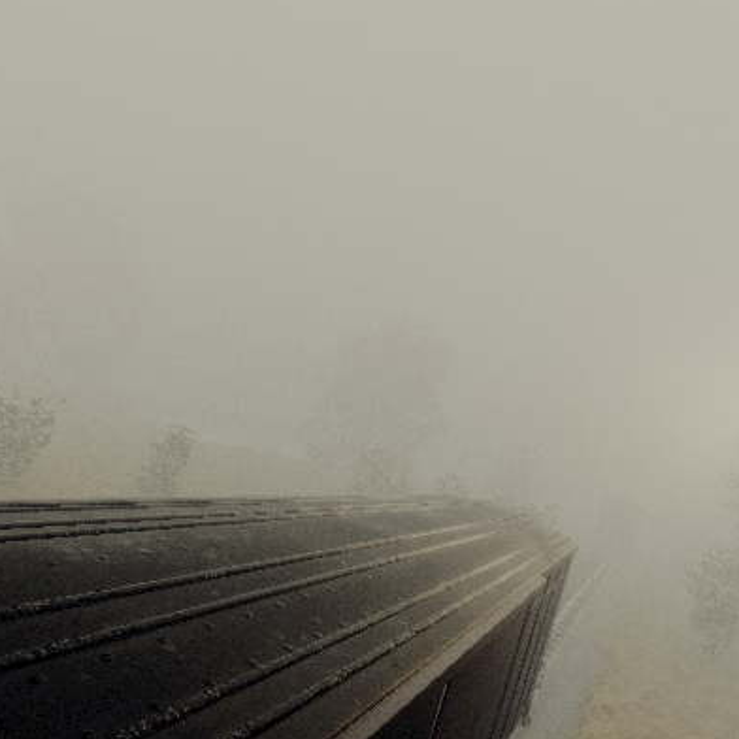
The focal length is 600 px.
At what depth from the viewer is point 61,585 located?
3.12 metres

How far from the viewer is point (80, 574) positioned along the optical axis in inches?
130

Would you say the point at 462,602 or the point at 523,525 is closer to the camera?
the point at 462,602

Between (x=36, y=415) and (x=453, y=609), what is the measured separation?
74.2ft

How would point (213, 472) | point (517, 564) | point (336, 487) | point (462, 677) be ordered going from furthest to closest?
point (336, 487)
point (213, 472)
point (517, 564)
point (462, 677)

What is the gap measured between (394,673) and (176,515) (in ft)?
7.93

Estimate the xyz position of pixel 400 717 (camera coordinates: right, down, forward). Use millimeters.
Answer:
(185, 1996, 3296)

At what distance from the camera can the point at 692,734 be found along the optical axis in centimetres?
1726

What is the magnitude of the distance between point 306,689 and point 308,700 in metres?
0.13

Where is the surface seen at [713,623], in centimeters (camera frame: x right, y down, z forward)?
(1469, 1086, 2390)

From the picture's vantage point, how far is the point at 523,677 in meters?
10.1

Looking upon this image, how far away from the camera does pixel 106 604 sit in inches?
121

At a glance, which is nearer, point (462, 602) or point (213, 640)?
point (213, 640)

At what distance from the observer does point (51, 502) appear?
16.5 ft

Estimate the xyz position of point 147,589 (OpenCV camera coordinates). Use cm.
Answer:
(-121, 123, 335)

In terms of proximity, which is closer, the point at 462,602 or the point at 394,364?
the point at 462,602

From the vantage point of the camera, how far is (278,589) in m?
4.00

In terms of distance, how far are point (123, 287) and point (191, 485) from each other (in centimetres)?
3158

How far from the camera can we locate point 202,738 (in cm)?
243

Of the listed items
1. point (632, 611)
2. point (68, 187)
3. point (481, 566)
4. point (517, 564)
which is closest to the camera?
point (481, 566)

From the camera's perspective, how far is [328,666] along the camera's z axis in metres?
3.38

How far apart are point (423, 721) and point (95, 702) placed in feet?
9.32
